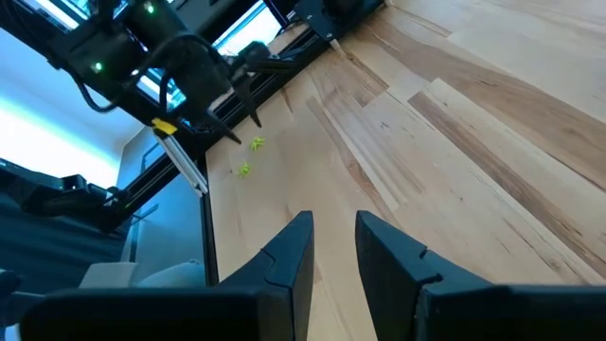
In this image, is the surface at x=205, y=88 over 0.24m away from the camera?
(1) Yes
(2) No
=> 1
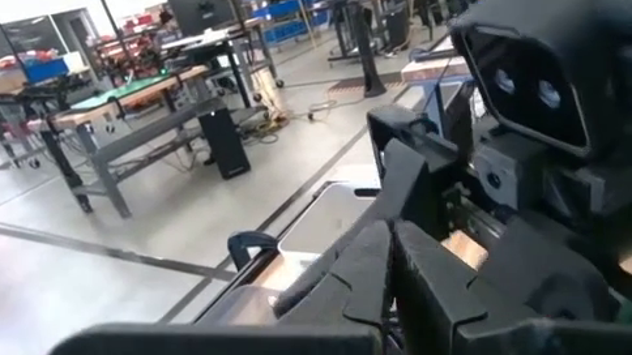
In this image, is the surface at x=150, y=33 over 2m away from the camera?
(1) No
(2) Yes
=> 2
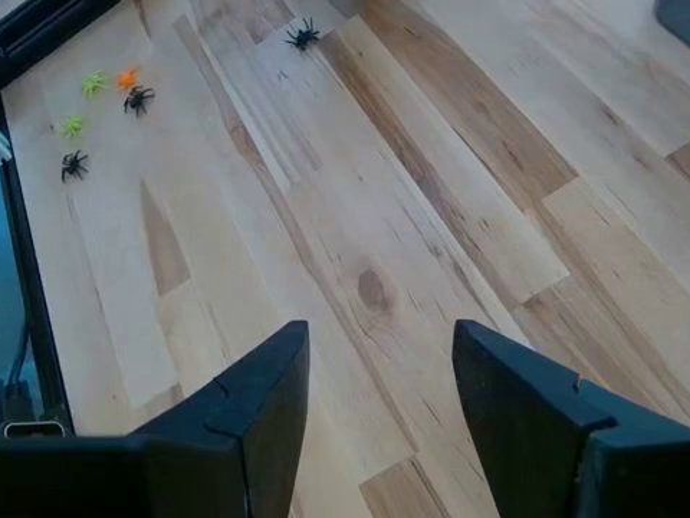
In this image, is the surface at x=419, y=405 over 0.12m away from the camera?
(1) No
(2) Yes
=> 2
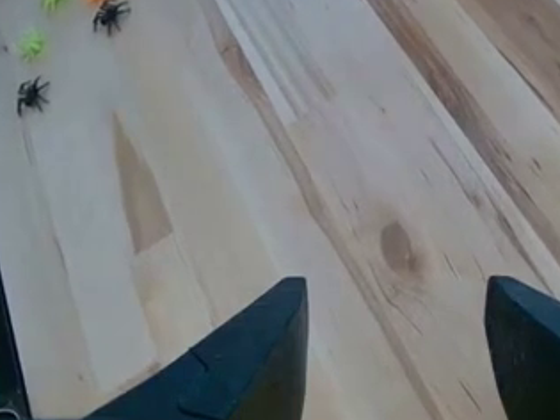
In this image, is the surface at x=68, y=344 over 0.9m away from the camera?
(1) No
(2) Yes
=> 1
